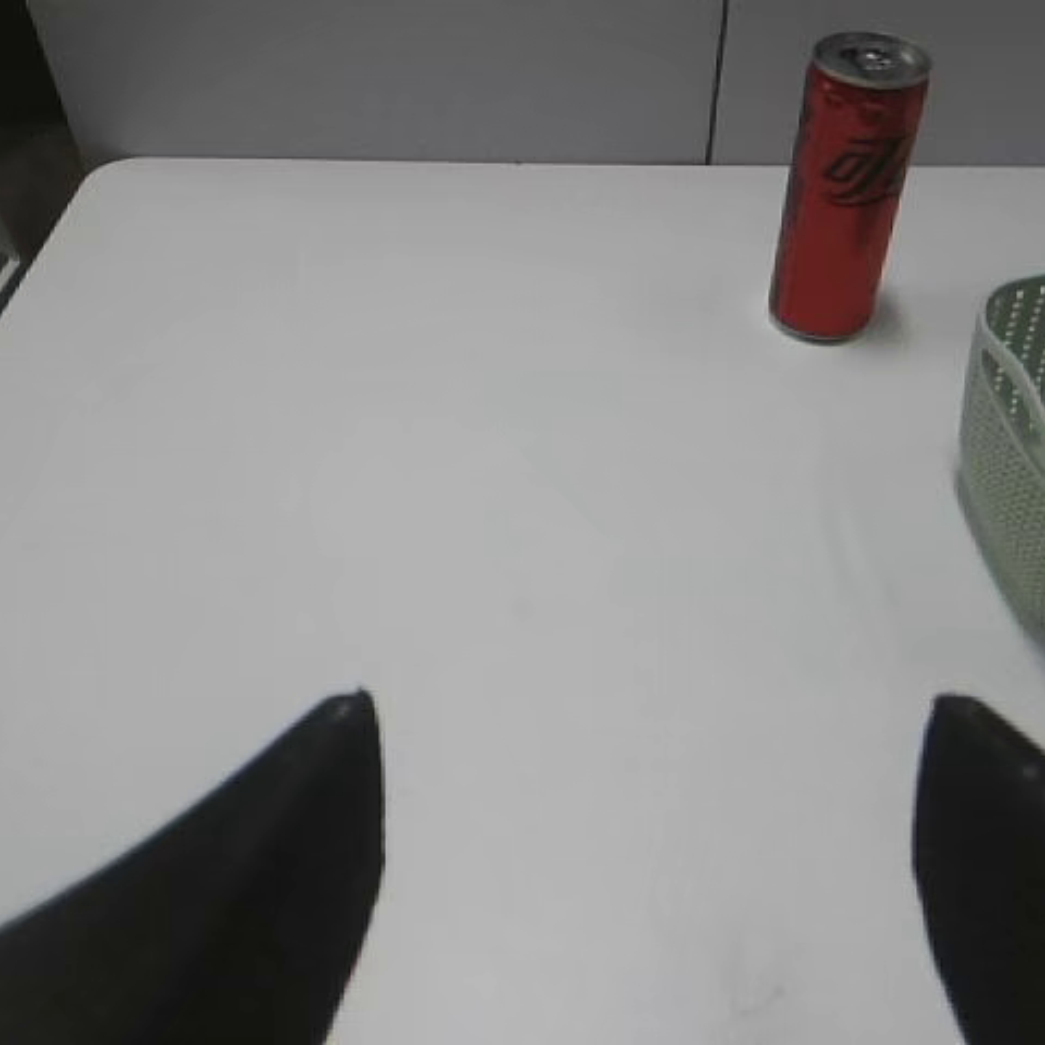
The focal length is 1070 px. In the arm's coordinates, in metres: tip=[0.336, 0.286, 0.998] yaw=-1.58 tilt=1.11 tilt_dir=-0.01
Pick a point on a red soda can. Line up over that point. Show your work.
Red soda can: pixel (847, 188)
Going straight down, the gripper lands: below the picture
Offset right in the picture: about 0.100 m
Offset up in the picture: about 0.383 m
Picture right, in the arm's axes = (cos(yaw), sin(yaw)) = (cos(-1.58), sin(-1.58)) = (-0.009, -1.000)
Picture up, in the arm's axes = (-sin(yaw), cos(yaw)) = (1.000, -0.009)
Move = offset right * picture right + offset up * picture up = 0.100 * (-0.009, -1.000) + 0.383 * (1.000, -0.009) = (0.382, -0.103) m
Target = tip + move = (0.336, 0.286) + (0.382, -0.103) = (0.718, 0.183) m
Length of the move = sqrt(0.382^2 + (-0.103)^2) = 0.396 m
Already lined up (within 0.02 m)? 0.396 >= 0.02, so no
